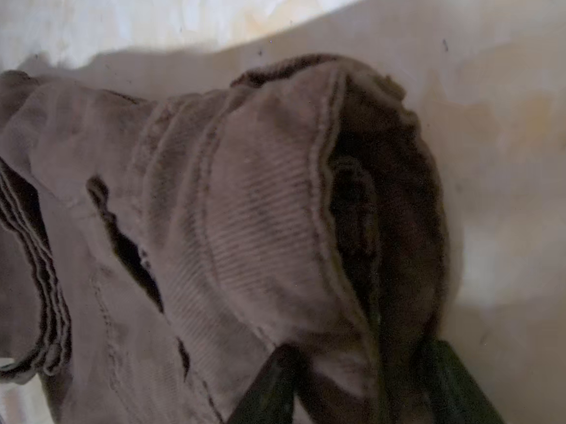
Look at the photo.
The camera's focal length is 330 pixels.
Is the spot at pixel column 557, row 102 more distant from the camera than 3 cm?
yep
